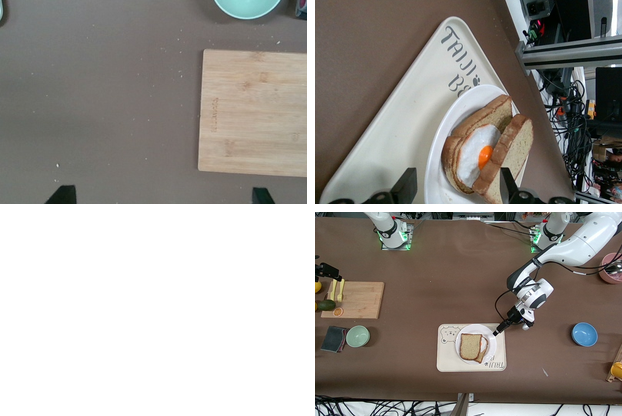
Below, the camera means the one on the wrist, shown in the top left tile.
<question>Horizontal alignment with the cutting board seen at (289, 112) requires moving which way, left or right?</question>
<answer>right</answer>
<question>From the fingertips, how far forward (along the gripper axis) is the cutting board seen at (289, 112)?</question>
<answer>37.4 cm</answer>
